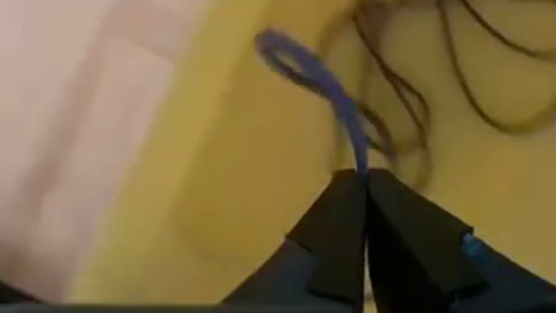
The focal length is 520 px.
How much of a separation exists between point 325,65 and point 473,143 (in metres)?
0.06

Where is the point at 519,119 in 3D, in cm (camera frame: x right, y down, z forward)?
(8.4, -1.3, 17.5)

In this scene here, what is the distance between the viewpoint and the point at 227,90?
18.1 centimetres

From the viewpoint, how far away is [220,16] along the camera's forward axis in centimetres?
17.2

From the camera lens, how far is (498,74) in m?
0.17

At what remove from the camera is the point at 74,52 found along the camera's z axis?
0.18 metres

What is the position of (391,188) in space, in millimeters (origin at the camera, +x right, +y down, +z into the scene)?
(20, 6, 93)

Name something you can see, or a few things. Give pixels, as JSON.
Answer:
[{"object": "dark band", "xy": [322, 89]}]

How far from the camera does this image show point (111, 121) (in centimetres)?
19.0

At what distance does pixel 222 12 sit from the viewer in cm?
17.1

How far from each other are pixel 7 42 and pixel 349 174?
0.463ft

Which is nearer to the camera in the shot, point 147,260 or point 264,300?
point 264,300

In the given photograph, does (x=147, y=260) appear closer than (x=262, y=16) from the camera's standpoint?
No

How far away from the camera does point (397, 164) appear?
185 mm

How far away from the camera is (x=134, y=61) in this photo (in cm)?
18.1

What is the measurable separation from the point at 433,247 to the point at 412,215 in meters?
0.01

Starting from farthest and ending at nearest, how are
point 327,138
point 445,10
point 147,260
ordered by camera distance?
point 147,260 → point 327,138 → point 445,10

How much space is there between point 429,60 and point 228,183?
8.4 cm
